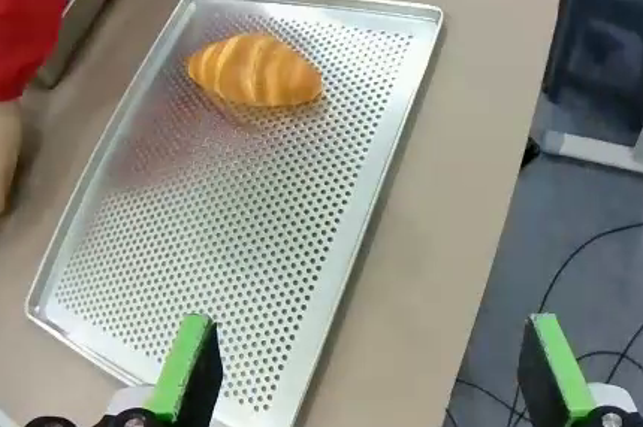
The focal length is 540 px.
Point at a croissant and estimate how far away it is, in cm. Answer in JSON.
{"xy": [254, 69], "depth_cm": 46.1}
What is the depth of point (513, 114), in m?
0.433
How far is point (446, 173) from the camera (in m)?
0.425
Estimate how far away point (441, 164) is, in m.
0.429
